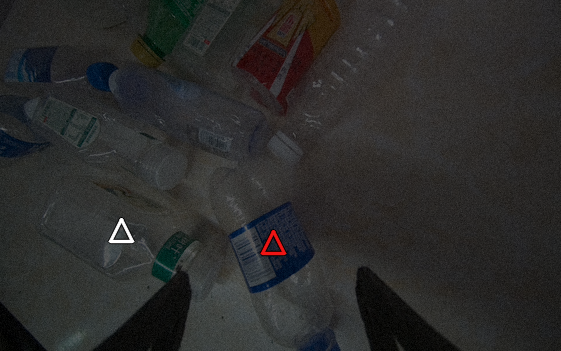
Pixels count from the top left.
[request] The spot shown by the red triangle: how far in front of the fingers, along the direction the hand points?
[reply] 3.6 cm.
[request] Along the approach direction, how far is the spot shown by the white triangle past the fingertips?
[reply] 6.4 cm.
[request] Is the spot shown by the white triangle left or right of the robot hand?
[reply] Left.
